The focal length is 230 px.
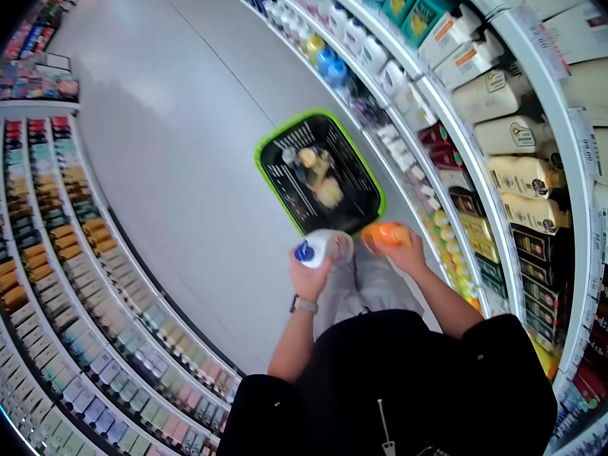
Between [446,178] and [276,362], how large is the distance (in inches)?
30.67

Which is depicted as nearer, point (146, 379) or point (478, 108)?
point (478, 108)

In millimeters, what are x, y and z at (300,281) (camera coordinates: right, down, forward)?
(-9, 124, 533)

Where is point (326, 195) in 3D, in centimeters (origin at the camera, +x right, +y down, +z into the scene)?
(11.4, -16.5, 115.8)

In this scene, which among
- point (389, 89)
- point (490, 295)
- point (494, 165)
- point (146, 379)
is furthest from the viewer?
point (146, 379)

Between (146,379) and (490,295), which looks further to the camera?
(146,379)

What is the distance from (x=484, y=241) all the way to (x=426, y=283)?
442 millimetres

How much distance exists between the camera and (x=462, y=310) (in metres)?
0.39

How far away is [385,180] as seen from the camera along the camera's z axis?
1.23 m

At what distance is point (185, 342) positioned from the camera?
1.35 m

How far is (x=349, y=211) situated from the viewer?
124.5cm

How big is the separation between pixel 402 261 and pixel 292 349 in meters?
0.30

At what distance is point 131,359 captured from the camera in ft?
3.10

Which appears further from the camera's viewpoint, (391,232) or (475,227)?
(475,227)

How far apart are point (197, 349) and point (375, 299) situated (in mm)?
1386

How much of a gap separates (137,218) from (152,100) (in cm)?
83.1

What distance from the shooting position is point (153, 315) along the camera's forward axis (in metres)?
1.26

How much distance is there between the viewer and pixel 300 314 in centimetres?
47.8

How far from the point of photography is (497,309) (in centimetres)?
74.1

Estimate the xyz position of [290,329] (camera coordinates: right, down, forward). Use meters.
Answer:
(-0.029, 0.210, 0.453)

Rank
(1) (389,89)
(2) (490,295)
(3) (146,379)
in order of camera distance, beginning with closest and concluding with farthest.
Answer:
(1) (389,89) < (2) (490,295) < (3) (146,379)

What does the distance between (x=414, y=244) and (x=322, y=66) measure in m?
0.90

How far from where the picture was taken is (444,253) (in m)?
1.05
